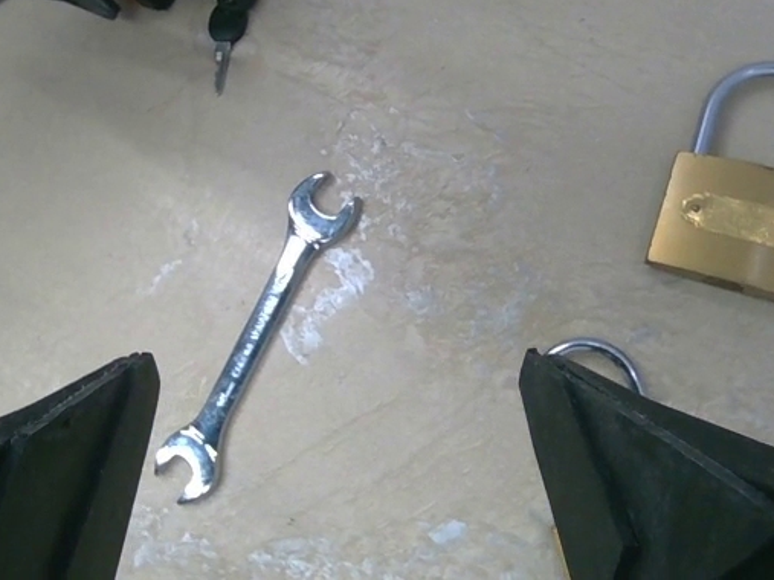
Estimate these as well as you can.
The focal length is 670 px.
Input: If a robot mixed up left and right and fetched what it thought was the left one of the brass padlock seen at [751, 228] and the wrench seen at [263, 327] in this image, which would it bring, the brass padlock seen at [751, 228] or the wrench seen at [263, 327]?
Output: the brass padlock
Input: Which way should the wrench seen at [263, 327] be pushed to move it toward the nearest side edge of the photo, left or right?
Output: left
